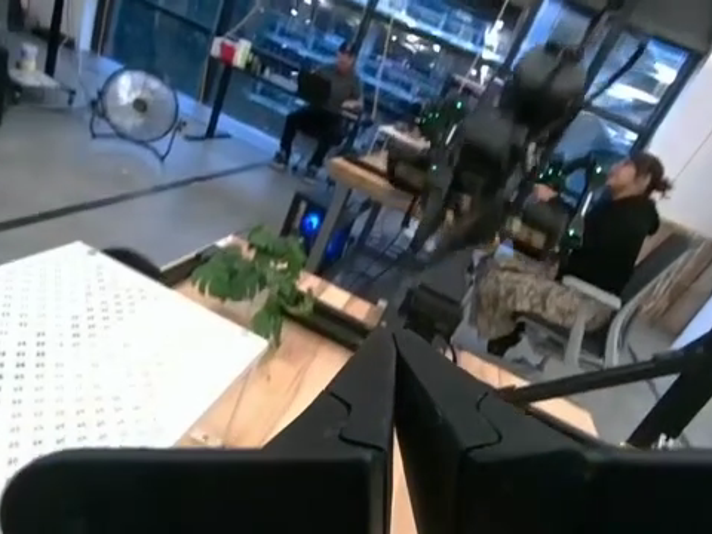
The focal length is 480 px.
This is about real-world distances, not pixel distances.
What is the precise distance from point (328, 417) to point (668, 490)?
0.136 ft

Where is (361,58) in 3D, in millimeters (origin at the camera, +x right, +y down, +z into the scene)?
(45, -1797, 4158)

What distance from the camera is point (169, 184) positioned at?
334.9 centimetres

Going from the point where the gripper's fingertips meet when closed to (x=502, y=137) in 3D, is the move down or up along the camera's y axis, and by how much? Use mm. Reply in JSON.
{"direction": "up", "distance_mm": 142}

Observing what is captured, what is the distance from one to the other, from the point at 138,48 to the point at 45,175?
89.45 inches

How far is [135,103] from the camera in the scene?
11.358 ft

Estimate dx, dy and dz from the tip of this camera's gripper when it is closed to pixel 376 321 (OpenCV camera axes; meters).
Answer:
(0.029, 0.082, 0.802)

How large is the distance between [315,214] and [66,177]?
1529 millimetres

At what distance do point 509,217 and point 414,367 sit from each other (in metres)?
0.399

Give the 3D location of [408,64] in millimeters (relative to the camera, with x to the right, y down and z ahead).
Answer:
(450, -1730, 4126)

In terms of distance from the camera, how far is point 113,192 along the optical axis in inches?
114.40

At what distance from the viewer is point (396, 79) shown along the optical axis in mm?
4168

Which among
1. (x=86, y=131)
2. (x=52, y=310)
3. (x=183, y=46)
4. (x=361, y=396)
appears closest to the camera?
(x=361, y=396)

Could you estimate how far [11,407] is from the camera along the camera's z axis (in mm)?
311

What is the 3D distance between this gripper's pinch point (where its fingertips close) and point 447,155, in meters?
0.391

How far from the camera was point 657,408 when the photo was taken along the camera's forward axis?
2.316ft

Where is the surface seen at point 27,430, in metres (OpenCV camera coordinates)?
(-0.210, 0.105, 0.301)

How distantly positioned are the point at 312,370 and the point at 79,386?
1.299 ft

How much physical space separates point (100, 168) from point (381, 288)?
202.2 centimetres

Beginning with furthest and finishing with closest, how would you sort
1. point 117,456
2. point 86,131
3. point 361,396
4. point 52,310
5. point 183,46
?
1. point 183,46
2. point 86,131
3. point 52,310
4. point 361,396
5. point 117,456

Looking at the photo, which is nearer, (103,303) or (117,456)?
(117,456)

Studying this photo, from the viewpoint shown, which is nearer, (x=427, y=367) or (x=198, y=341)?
(x=427, y=367)

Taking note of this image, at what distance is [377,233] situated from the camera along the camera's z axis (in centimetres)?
335.8

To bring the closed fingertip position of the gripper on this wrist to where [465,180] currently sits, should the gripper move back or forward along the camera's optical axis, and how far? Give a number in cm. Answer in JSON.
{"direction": "forward", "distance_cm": 35.6}

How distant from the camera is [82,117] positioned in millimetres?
3814

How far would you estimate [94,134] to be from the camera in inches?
143.00

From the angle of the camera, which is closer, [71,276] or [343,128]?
[71,276]
